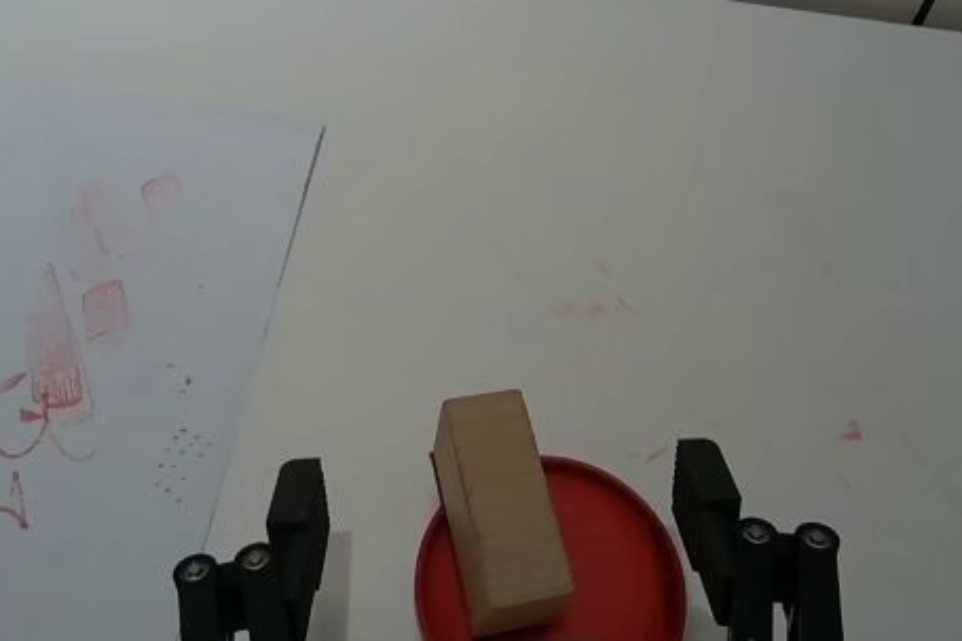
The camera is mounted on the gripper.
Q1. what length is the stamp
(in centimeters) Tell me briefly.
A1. Probably 6 cm.

